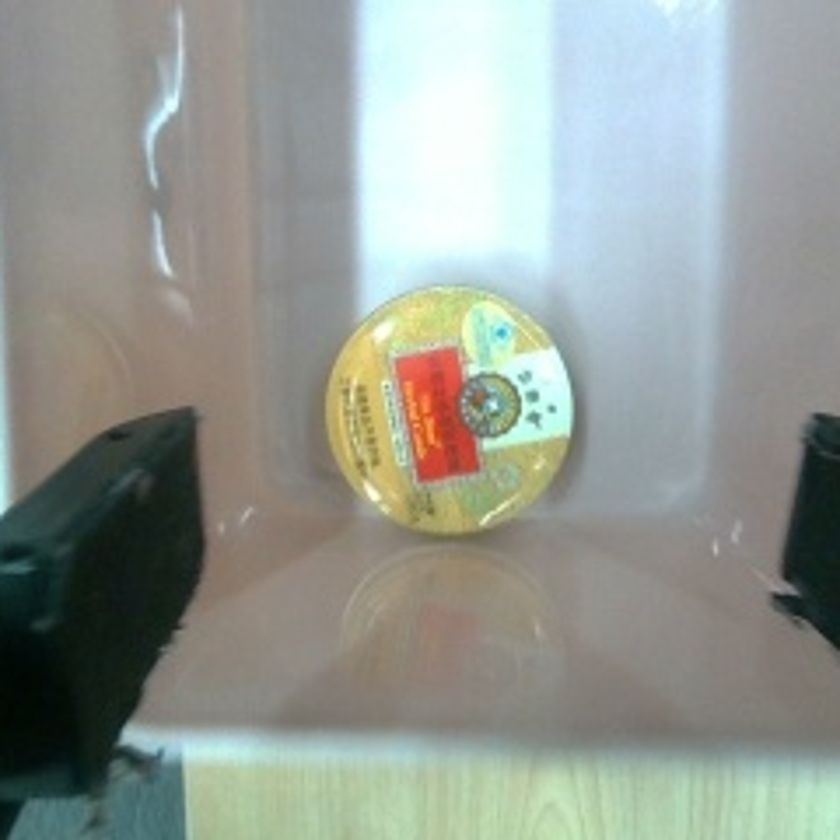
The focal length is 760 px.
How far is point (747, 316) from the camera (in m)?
0.230
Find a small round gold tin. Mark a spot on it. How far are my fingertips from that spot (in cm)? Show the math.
Where the fingertips would meet: at (479, 463), depth ~ 11.2 cm
Small round gold tin: at (453, 407), depth ~ 21.0 cm
Ahead = object depth - fingertip depth = 21.0 - 11.2 = 9.8 cm
Right of the fingertips ~ 0.1 cm
Down from the fingertips ~ -1.0 cm
Total distance = sqrt(ahead**2 + right**2 + down**2) = sqrt(9.8**2 + 0.1**2 + (-1.0)**2) = 9.9 cm
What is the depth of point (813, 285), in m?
0.227
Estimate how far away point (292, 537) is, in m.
0.238
